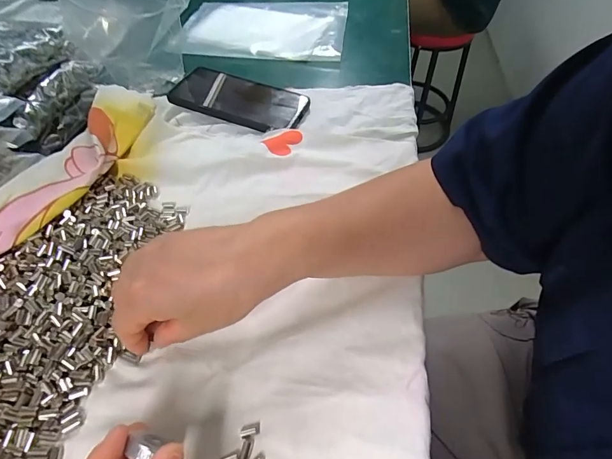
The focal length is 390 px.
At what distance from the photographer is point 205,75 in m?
0.496

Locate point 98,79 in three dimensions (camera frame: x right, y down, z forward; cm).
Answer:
(-26.0, -18.8, 48.4)

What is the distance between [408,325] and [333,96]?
32.4 centimetres

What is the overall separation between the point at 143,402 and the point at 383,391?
0.160 m

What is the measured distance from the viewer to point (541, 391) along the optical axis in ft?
0.833

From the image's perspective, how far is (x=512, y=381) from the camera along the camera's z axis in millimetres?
409

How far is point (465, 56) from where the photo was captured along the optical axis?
54.03 inches

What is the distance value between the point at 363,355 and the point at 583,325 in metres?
0.135

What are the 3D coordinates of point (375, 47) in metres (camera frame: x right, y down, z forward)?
(0.106, -0.279, 0.596)

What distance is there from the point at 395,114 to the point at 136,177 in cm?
30.3

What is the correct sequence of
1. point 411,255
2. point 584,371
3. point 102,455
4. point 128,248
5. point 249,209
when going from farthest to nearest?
point 249,209
point 128,248
point 411,255
point 584,371
point 102,455

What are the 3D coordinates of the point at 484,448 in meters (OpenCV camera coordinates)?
(0.181, 0.222, 0.389)

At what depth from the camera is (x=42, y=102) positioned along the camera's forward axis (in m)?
0.399

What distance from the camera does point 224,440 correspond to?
0.787 feet

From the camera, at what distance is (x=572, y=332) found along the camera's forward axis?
8.80 inches

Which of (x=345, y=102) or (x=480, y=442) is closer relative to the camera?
(x=480, y=442)

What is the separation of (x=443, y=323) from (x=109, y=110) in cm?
44.8

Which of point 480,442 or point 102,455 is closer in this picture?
point 102,455

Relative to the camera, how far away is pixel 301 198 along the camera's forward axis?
1.241ft

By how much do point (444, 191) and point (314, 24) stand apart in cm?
44.7

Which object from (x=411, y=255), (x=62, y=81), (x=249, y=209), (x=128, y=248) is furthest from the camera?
(x=62, y=81)

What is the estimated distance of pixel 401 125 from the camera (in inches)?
17.87

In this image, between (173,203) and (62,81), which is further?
(62,81)
